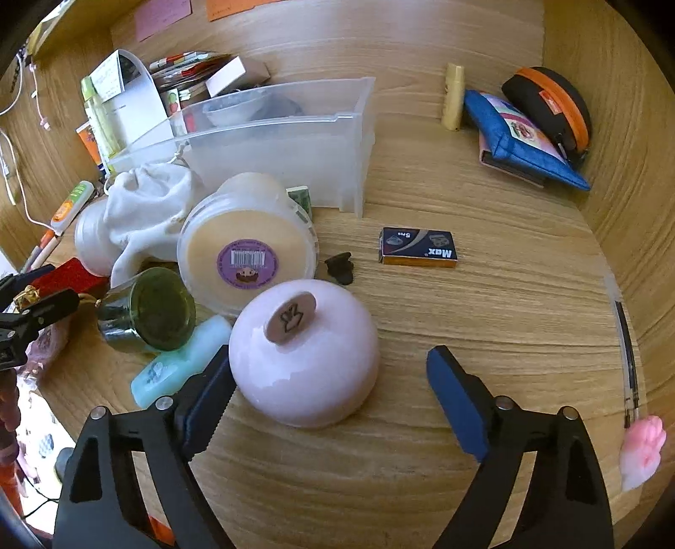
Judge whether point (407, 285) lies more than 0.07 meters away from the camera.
yep
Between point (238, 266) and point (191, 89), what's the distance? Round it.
0.34 meters
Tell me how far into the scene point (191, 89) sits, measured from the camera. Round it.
0.26 meters
